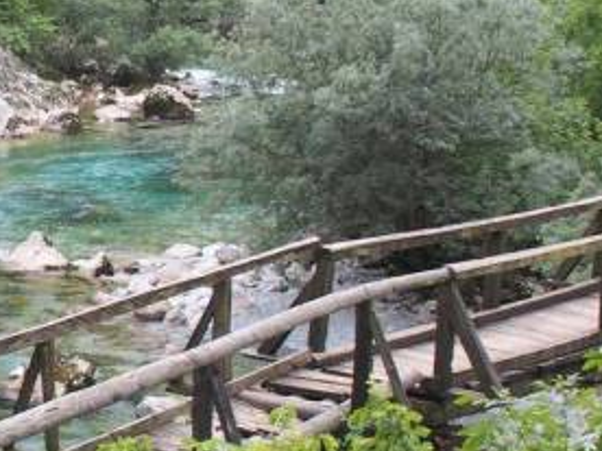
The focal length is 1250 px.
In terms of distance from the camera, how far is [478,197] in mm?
19112

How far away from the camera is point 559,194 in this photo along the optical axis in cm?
1884

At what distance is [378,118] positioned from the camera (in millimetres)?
18360

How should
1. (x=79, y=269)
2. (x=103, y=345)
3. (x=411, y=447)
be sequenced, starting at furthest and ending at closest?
(x=79, y=269), (x=103, y=345), (x=411, y=447)

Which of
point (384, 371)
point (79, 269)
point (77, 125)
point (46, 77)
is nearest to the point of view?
point (384, 371)

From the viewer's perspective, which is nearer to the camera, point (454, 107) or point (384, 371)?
point (384, 371)

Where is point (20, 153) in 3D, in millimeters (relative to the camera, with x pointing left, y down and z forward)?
(7974, -2072, 35301)

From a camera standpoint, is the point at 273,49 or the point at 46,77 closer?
the point at 273,49

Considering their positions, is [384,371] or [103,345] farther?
[103,345]

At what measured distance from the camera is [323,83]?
740 inches

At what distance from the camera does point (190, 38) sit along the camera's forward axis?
4970 cm

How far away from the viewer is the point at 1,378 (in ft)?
49.6

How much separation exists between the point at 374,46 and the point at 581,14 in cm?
780

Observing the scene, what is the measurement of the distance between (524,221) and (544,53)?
8.66 m

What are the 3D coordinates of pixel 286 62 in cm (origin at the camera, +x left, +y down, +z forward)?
(23, -242, 1890)

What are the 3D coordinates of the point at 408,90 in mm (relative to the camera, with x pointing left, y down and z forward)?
(-1451, -1905, 18354)

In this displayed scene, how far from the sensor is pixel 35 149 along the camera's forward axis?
119 ft

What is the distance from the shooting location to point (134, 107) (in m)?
45.7

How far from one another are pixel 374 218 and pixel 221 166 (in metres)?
2.41

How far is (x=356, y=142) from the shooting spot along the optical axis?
18668 mm

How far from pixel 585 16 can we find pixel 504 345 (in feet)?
53.4

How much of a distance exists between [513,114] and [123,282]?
659 cm

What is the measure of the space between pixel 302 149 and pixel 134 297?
1058cm
